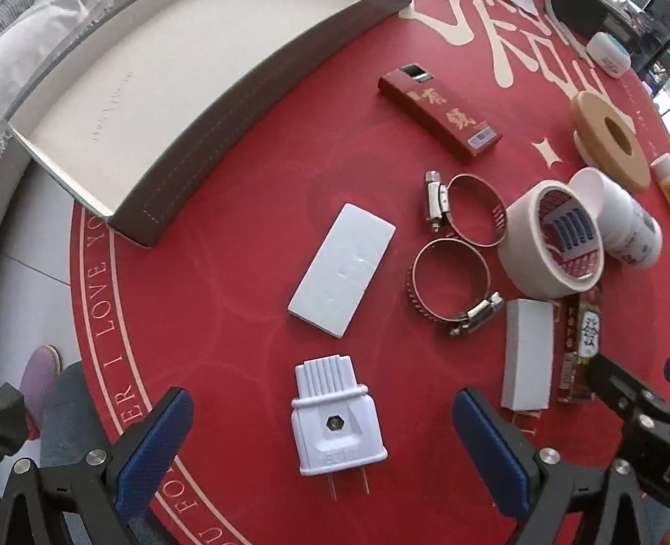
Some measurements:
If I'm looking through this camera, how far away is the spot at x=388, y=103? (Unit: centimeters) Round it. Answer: 15cm
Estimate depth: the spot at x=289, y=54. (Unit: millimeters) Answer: 127mm
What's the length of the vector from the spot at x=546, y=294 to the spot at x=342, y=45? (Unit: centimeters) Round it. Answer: 18cm
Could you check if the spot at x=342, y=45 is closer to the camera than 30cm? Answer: yes
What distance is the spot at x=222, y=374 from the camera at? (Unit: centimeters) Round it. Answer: 12cm
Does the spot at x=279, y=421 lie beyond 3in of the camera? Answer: yes
